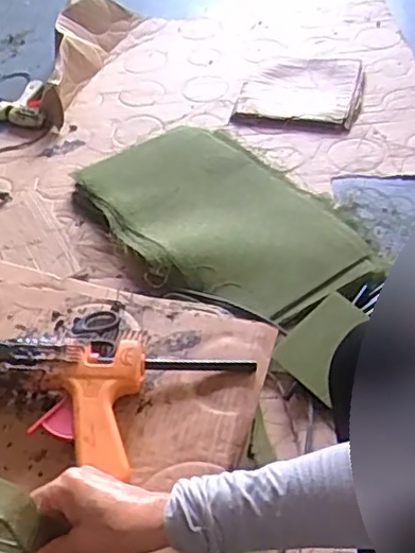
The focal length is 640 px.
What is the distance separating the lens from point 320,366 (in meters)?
1.010

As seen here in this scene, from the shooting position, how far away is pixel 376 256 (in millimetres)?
1158

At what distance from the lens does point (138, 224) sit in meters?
1.219

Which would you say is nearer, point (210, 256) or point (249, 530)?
point (249, 530)

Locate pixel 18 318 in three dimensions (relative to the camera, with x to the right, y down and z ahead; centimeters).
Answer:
(-21.3, 4.8, 71.8)

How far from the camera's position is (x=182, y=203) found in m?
1.263

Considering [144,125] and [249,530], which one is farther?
[144,125]

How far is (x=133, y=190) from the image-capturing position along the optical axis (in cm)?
129.1

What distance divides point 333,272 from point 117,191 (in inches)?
18.08

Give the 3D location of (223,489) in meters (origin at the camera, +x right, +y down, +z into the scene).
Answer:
(0.012, 0.157, 0.470)

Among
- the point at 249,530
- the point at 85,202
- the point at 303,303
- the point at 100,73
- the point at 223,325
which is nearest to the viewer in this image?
the point at 249,530

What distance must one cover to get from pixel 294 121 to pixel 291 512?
1.131 meters

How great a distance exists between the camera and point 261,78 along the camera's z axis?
1.581 meters

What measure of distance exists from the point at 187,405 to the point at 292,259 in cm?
55.9

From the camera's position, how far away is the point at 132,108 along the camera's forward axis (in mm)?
1542

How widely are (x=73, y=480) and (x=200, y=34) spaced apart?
1.533m

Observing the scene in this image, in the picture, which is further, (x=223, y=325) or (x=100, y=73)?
(x=100, y=73)

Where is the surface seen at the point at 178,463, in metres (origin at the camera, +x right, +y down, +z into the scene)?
(-0.027, 0.173, 0.591)

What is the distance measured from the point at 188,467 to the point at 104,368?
123 mm

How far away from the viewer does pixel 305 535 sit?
46.2cm

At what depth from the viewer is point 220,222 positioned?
3.948 feet

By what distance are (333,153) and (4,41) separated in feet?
3.470

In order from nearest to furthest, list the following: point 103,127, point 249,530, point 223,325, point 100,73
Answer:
point 249,530
point 223,325
point 103,127
point 100,73
